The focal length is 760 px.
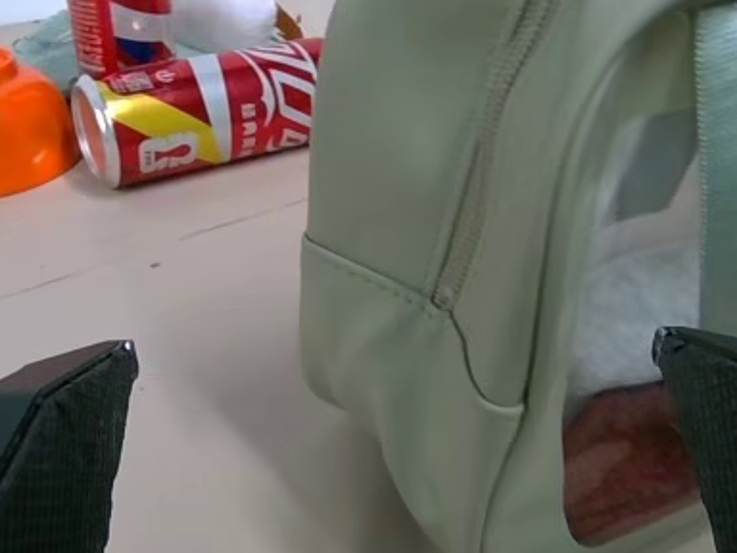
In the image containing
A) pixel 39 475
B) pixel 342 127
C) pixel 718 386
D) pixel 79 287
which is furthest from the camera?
pixel 79 287

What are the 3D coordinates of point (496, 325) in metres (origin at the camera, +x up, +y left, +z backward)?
(-0.010, -0.025, -0.150)

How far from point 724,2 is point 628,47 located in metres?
0.023

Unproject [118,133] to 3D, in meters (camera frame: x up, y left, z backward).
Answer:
(0.065, 0.114, -0.345)

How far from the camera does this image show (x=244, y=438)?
23.3 cm

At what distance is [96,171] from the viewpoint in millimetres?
367

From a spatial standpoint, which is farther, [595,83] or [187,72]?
[187,72]

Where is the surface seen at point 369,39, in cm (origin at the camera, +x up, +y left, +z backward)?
(5.2, 0.0, -16.8)

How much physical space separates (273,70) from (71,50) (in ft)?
0.505

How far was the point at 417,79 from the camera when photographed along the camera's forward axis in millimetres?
162

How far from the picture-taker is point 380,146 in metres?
0.170

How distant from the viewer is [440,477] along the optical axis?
171 mm

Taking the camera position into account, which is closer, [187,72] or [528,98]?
[528,98]

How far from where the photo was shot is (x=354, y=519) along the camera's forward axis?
209 millimetres

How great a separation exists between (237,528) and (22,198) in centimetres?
23.6

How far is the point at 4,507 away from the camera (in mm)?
62

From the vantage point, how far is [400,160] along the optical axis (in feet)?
0.545

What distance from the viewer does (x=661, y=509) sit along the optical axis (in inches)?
7.53

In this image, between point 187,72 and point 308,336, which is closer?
point 308,336

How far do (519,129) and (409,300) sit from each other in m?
0.045

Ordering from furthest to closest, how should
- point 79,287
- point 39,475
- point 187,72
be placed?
point 187,72 → point 79,287 → point 39,475

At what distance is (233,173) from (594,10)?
0.281 m

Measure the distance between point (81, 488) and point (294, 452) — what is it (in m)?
0.155
